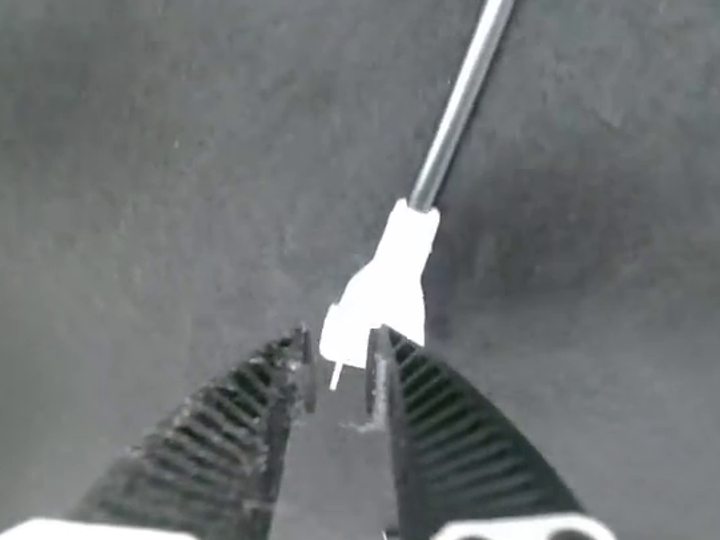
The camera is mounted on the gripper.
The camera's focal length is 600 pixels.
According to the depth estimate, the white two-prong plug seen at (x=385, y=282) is 14.6 centimetres from the camera.
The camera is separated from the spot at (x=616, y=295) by 14.5 centimetres.
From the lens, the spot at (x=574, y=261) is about 14.1 centimetres away.
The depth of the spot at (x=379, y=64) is 11.9 centimetres.
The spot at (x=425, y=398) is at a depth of 10.8 centimetres.
